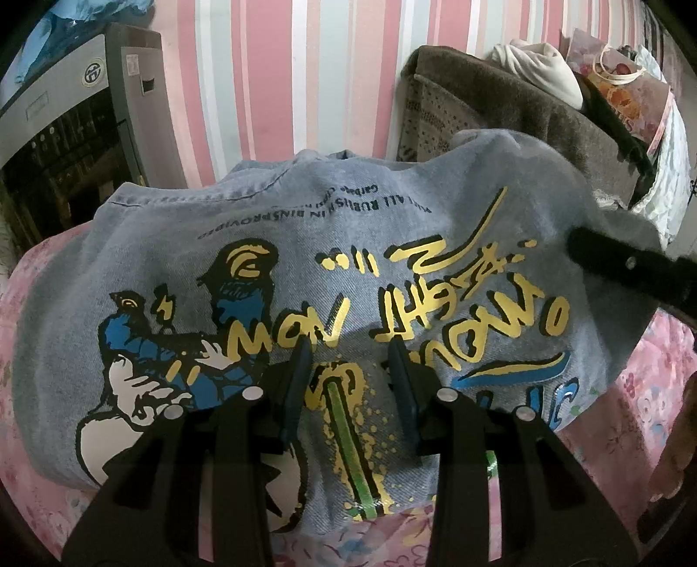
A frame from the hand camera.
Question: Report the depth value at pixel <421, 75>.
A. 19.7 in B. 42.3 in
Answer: A

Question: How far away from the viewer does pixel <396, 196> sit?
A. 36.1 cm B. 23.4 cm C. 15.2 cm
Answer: C

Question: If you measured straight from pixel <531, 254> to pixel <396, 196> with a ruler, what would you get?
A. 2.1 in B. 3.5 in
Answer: B

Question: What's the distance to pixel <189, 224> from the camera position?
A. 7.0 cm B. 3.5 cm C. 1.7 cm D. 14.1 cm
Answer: D

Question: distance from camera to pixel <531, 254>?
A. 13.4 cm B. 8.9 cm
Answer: A

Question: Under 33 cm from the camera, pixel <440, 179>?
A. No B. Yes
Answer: B

